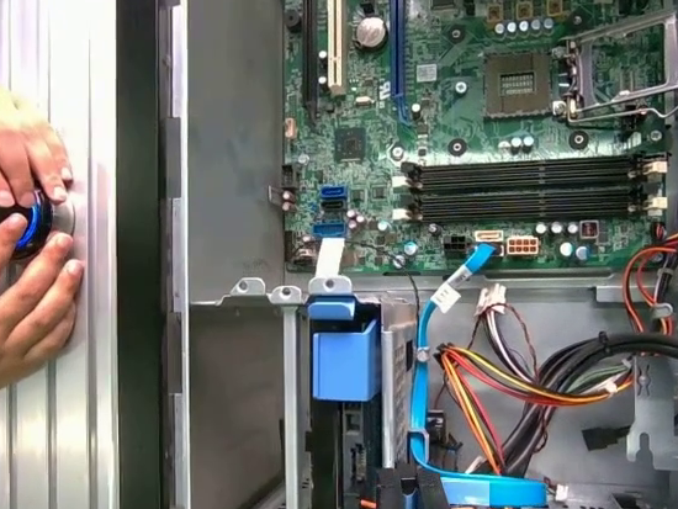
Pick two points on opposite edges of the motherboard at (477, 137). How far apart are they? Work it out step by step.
Real size ≈ 24.2 cm
Edges: (285, 137), (666, 137)
Apparent size = 666 - 285 = 381 px
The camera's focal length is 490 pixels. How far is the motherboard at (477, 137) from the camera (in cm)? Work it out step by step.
Distance from the camera = focal length * real size / apparent size = 490 * 24.2 / 381 = 31.1 cm
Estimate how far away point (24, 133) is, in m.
0.37
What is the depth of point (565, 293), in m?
0.31
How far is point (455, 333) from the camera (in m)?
0.33
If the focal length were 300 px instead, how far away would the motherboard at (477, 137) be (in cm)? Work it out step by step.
Distance from the camera = focal length * real size / apparent size = 300 * 24.2 / 381 = 19.1 cm
